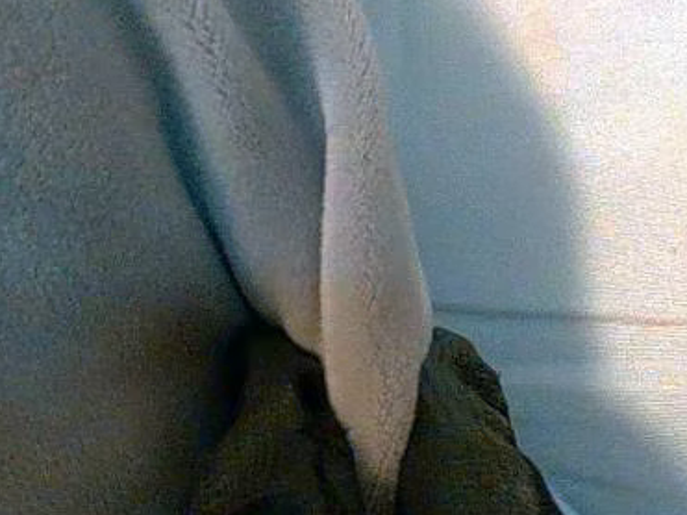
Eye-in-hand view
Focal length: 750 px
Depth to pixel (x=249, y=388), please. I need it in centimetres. 7.4
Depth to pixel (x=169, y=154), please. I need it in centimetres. 8.1
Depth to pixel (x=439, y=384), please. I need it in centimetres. 7.3
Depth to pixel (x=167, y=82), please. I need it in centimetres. 7.8
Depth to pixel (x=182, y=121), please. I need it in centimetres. 7.9
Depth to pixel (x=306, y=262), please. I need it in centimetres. 7.8
